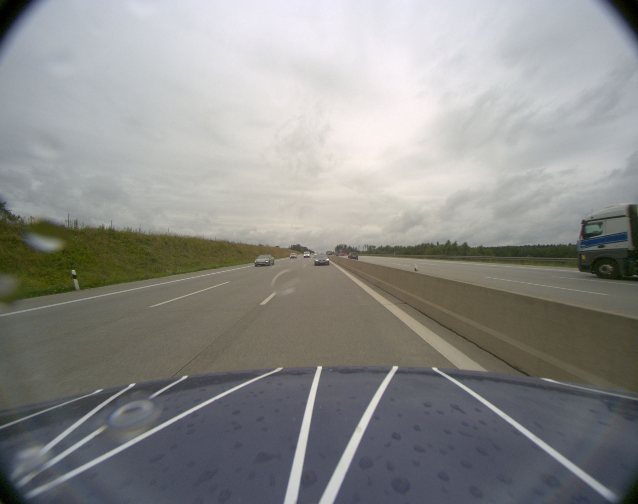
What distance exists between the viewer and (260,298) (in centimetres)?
855

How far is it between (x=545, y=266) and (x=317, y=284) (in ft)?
72.3

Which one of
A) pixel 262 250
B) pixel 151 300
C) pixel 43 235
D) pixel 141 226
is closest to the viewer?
pixel 151 300

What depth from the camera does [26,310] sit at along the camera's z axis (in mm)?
7718

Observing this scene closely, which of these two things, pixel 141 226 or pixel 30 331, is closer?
pixel 30 331

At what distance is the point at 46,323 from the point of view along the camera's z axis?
6064 mm

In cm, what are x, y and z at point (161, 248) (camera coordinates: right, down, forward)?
(-1904, -71, 2687)

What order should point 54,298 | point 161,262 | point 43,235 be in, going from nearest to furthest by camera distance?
1. point 54,298
2. point 43,235
3. point 161,262

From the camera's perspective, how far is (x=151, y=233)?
93.5ft

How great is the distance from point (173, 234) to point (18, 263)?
19002 millimetres

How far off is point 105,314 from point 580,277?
22.4m

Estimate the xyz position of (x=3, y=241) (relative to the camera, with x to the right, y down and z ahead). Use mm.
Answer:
(-19665, -824, 13886)

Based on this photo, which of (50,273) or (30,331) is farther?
(50,273)

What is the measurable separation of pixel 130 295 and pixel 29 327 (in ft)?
14.3

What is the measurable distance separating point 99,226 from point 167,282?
44.6 feet

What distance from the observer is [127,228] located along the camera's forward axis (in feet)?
83.0

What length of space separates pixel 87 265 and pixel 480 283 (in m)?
26.5

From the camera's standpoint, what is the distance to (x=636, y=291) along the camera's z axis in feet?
29.0

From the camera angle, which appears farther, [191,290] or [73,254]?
[73,254]

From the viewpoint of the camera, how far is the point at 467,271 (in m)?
18.6

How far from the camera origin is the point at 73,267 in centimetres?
1610

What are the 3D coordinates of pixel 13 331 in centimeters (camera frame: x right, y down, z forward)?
(-744, 187, 543)

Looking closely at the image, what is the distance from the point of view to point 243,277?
15732 millimetres
